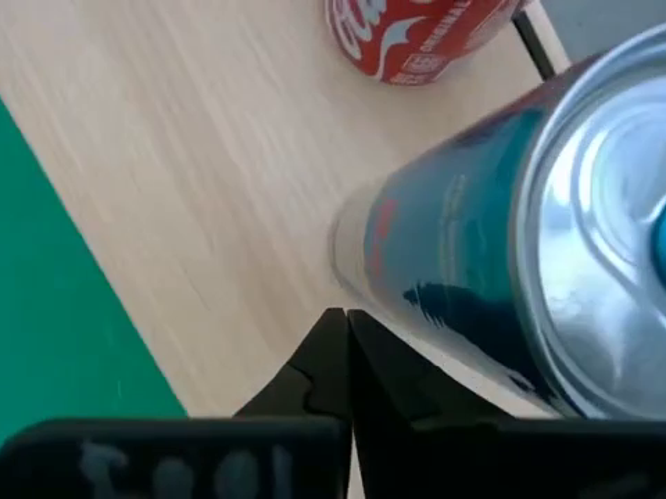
Give me the depth of the spot at pixel x=168, y=291. [cm] Use a full sentence.
Relative to the camera, the spot at pixel x=168, y=291 sits at a depth of 17 centimeters.
Which is further off, the red can at x=423, y=33 or the spot at pixel x=269, y=312? Use a full sentence.
Between the red can at x=423, y=33 and the spot at pixel x=269, y=312, the one lying at greater depth is the spot at pixel x=269, y=312.
What's the camera depth reading for the spot at pixel x=468, y=404, in cm? Use a full sentence.
The estimated depth of the spot at pixel x=468, y=404 from the camera is 6 centimeters.
the camera and the spot at pixel x=464, y=112 less than 30 centimeters apart? (yes/no)
yes
